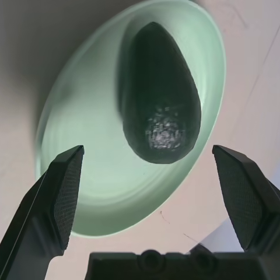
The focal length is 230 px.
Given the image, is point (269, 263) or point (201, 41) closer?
point (269, 263)

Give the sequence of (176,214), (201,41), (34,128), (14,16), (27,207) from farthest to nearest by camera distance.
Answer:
(176,214)
(201,41)
(34,128)
(14,16)
(27,207)

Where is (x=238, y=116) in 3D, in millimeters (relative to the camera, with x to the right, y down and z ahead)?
(130, -31, 309)

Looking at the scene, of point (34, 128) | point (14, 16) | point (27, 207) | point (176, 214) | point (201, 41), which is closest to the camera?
point (27, 207)

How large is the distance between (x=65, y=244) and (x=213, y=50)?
0.586 feet

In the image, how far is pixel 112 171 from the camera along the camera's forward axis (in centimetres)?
19.8

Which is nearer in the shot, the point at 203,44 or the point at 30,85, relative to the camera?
the point at 30,85

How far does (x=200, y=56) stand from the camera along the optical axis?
193 millimetres

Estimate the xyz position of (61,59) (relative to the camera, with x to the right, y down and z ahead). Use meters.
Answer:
(-0.045, -0.046, 0.130)

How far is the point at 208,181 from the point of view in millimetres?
342

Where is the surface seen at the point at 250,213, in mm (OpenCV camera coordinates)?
(42, 28, 90)

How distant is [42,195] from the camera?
0.08 m

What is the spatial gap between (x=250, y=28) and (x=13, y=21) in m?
0.22

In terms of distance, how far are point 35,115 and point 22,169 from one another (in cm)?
4.0

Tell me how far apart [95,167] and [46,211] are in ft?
0.34

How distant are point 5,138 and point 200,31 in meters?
0.15

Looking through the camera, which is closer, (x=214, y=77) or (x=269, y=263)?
(x=269, y=263)

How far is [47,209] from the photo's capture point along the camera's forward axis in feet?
0.26

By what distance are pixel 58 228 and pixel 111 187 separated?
0.403 feet

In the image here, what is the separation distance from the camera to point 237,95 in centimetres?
28.3

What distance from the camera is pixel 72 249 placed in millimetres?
216

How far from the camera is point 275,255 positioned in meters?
0.08

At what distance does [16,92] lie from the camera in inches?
4.85
